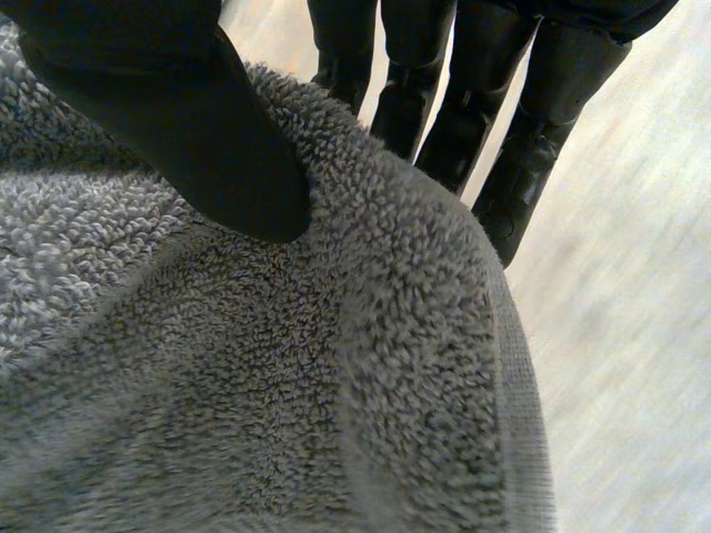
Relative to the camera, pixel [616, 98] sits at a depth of 509 millimeters.
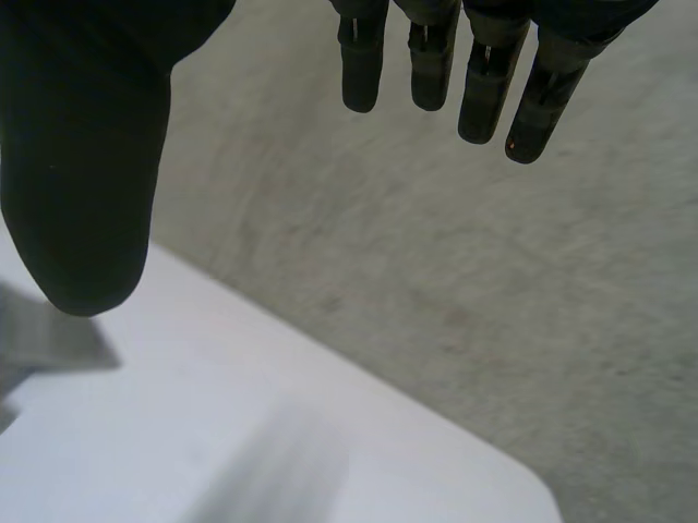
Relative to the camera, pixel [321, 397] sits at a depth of 597 millimeters.
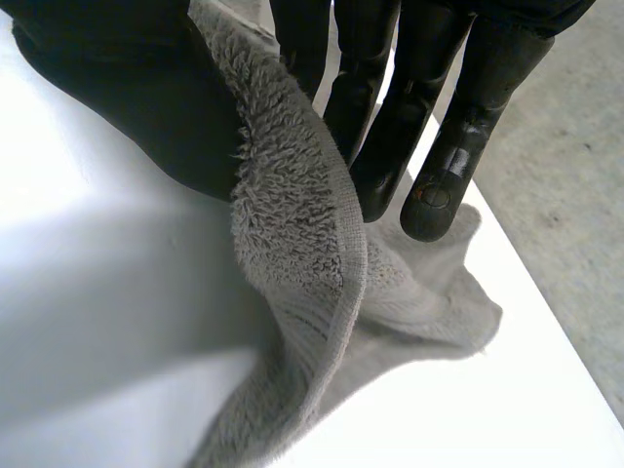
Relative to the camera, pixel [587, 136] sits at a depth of 583 millimeters.
